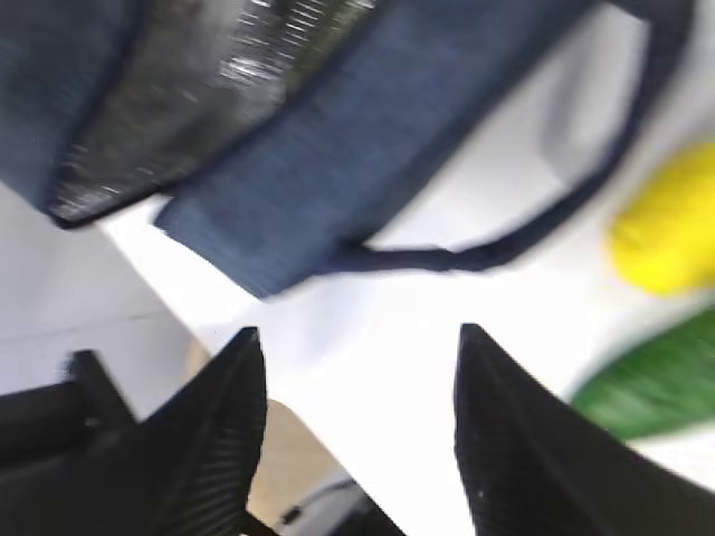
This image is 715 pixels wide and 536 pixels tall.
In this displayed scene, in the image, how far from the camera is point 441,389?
0.332 metres

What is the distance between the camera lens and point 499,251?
0.243 metres

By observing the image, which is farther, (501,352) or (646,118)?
(646,118)

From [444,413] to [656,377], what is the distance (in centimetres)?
12.9

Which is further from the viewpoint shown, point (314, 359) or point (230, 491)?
point (314, 359)

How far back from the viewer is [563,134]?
273 mm

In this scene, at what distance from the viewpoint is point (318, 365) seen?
43.0cm

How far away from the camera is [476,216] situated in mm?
313

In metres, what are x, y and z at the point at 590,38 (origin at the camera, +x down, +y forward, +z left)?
(-0.100, 0.263, -0.110)

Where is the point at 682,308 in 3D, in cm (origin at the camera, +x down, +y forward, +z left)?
(2.5, 23.0, -13.4)

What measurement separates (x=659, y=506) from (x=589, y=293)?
0.707 ft

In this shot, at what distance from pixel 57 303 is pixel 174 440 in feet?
3.604

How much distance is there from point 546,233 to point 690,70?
3.46 inches

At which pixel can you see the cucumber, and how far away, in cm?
[658, 384], 23.6 cm

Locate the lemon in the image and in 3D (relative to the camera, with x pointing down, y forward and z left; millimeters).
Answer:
[669,223], at (-9, 215, -120)

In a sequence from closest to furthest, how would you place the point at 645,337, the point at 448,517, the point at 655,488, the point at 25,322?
the point at 655,488
the point at 645,337
the point at 448,517
the point at 25,322

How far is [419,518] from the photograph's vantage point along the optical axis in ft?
1.143

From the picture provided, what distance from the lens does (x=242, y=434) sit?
0.327 ft

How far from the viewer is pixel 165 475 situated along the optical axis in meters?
0.068
